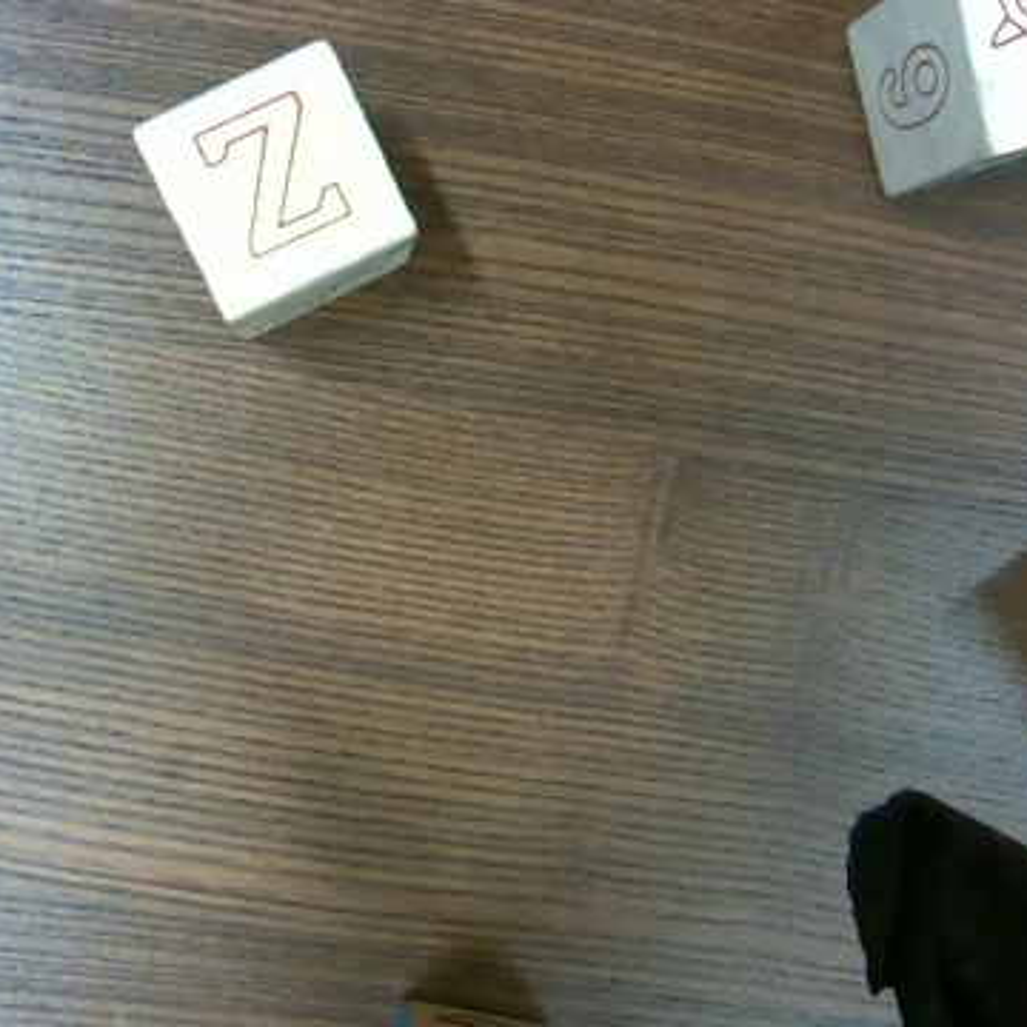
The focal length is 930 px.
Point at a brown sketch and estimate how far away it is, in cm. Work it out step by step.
Position in the image: (914, 87)
Opposite edges: (882, 115), (945, 65)
Apparent size = √((945 - 882)² + (115 - 65)²) = 80 px
Physical size ≈ 1.3 cm
Depth = focal length · physical size / apparent size = 930 · 1.3 / 80 = 15.1 cm
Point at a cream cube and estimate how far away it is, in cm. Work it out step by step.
Position in the image: (261, 155)
Opposite edges: (184, 238), (375, 143)
Apparent size = √((375 - 184)² + (238 - 143)²) = 213 px
Physical size ≈ 3.0 cm
Depth = focal length · physical size / apparent size = 930 · 3.0 / 213 = 13.1 cm
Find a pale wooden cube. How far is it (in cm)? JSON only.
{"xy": [994, 75], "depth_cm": 13.6}
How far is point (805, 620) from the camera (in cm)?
17.5
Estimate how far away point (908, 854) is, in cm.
8.9
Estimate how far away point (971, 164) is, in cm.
14.2
